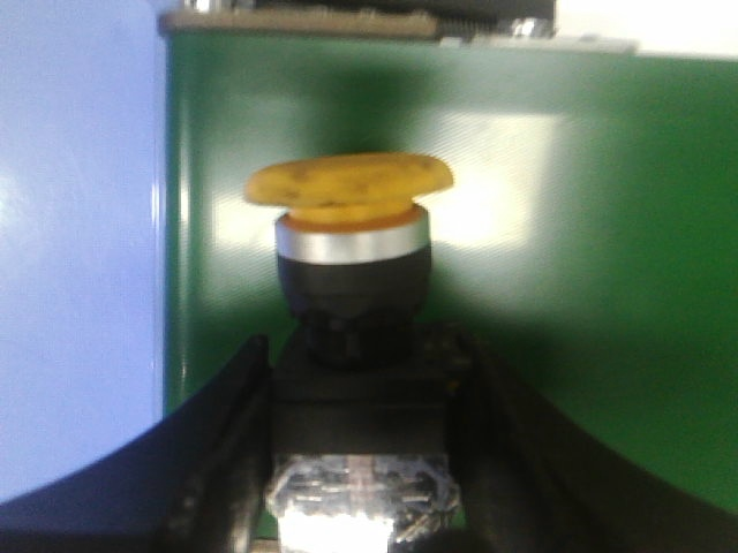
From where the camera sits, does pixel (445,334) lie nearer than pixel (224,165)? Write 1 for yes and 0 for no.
1
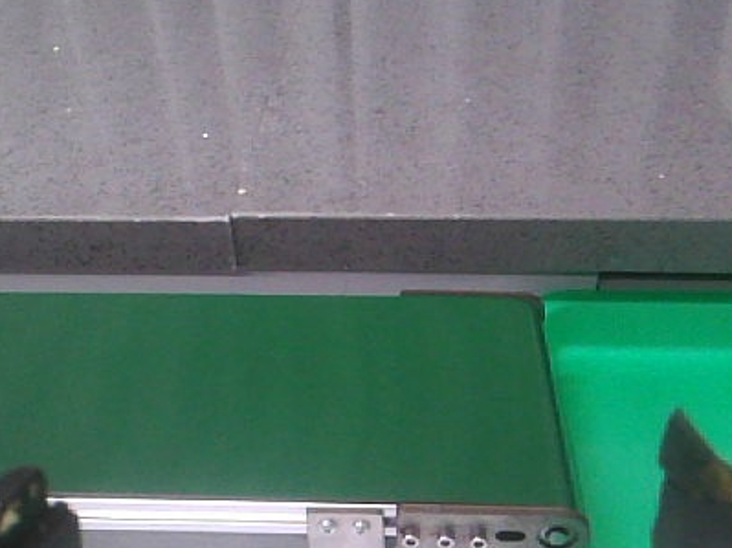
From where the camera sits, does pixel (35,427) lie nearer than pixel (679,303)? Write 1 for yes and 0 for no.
1
